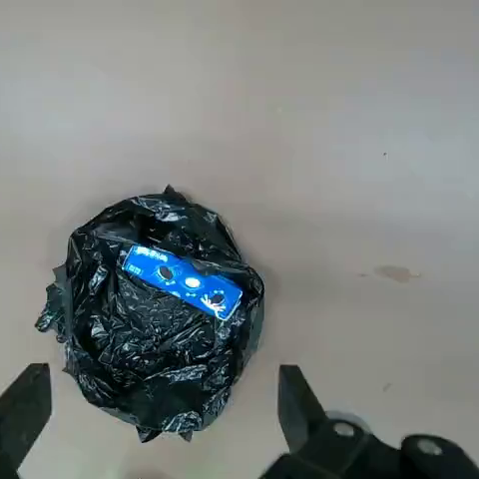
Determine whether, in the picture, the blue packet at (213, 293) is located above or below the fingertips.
above

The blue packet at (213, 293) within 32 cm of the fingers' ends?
no

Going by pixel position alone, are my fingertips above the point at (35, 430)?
yes

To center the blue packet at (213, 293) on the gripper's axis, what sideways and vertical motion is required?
right: 3.9 cm, down: 7.3 cm

